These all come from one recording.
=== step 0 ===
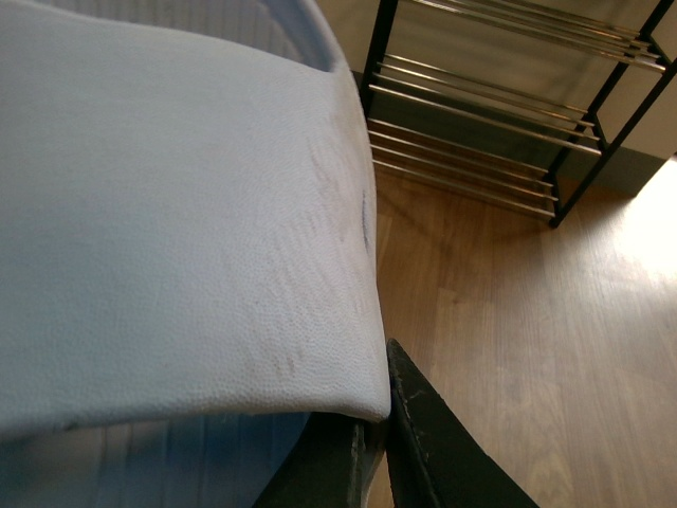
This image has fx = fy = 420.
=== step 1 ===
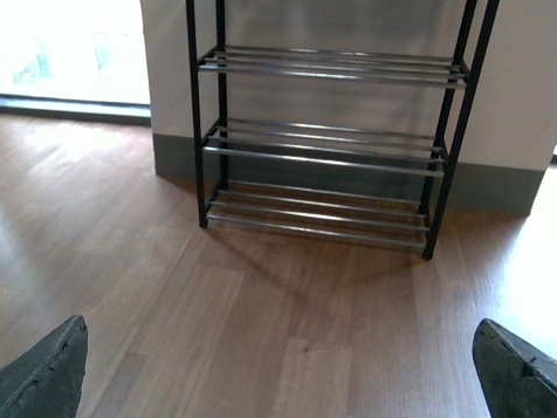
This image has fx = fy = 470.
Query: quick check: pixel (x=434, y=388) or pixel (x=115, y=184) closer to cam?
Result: Pixel (x=434, y=388)
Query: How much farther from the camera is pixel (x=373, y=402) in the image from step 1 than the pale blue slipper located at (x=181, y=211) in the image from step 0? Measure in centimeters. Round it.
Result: 62cm
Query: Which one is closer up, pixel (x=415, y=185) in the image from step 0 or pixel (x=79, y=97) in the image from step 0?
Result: Pixel (x=79, y=97) in the image from step 0
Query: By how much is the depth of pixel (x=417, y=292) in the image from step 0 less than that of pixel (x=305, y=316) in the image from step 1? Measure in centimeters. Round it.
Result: 12cm
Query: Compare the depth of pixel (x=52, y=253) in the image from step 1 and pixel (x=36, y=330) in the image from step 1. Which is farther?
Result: Pixel (x=52, y=253) in the image from step 1
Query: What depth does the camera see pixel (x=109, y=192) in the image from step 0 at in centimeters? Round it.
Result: 6cm
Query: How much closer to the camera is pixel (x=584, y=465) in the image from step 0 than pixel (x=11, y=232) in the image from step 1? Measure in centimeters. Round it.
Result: 43cm
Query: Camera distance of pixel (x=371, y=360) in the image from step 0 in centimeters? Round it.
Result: 7cm
